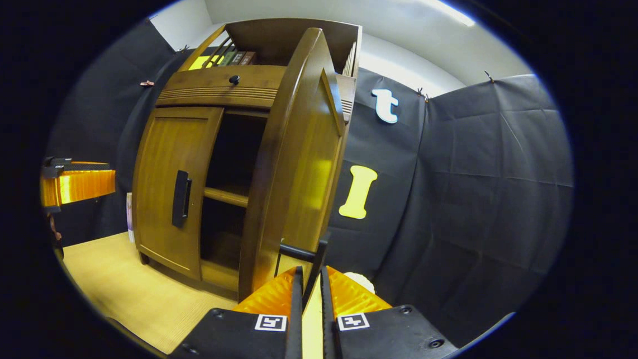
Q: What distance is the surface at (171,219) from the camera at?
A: 32.8 centimetres.
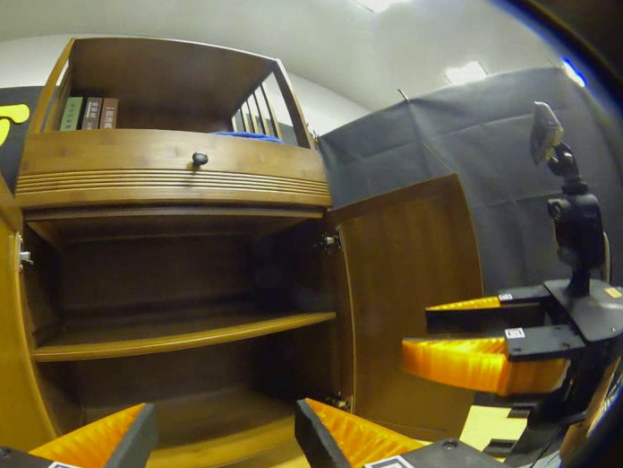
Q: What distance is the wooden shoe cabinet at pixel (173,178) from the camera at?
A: 40.4 centimetres.
